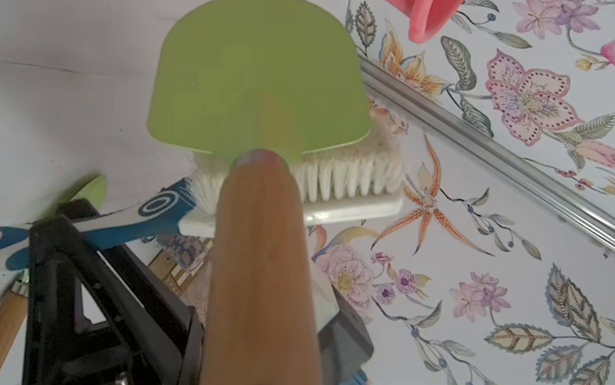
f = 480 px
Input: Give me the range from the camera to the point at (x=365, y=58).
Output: About 92.6 centimetres.
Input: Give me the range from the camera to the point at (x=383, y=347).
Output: About 80.9 centimetres.
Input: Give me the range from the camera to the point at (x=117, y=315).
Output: About 19.5 centimetres.
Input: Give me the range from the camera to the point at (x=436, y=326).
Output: About 82.2 centimetres.
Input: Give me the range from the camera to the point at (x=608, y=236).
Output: About 85.6 centimetres.
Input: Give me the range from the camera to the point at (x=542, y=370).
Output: About 80.9 centimetres.
